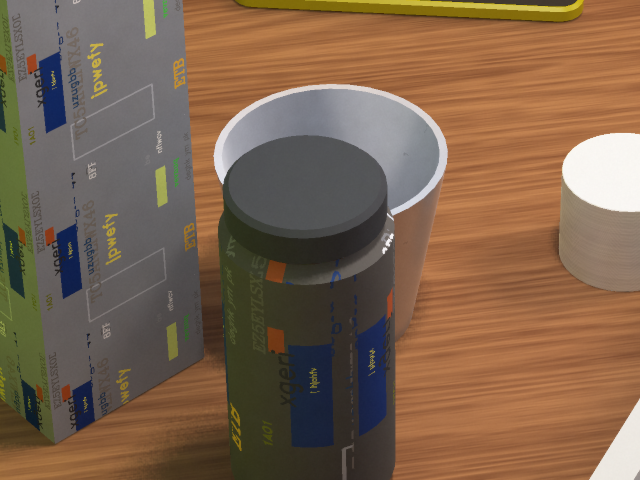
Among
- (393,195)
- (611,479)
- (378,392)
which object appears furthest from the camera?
(393,195)

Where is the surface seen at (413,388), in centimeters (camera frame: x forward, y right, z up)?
(107.5, 3.5, -5.6)

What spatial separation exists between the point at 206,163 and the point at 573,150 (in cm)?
16.1

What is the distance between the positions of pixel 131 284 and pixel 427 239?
0.12 metres

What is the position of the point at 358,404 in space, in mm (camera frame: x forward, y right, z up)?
(988, 13, -57)

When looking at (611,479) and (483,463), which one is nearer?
(611,479)

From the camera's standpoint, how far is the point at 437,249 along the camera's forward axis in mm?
1138

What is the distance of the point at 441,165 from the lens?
3.461 ft

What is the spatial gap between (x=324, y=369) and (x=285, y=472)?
5.2 centimetres

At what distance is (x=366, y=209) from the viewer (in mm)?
945

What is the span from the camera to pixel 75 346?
1.03 metres

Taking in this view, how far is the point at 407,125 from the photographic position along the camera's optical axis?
108.6 centimetres

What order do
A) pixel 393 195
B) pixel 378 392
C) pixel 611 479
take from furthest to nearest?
pixel 393 195 → pixel 378 392 → pixel 611 479

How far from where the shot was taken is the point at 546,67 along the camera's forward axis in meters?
1.23

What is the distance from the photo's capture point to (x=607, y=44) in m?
1.25

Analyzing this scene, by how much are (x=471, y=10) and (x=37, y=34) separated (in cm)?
35.3

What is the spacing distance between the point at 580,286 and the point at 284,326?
197mm

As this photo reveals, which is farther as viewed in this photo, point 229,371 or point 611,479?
point 229,371

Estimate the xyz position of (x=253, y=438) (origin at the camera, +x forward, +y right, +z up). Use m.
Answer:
(1.001, -0.023, -0.070)

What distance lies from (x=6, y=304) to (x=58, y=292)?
0.03m

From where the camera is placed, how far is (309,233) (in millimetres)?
937

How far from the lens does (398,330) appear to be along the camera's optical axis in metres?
1.09

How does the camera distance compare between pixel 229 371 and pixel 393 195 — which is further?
pixel 393 195
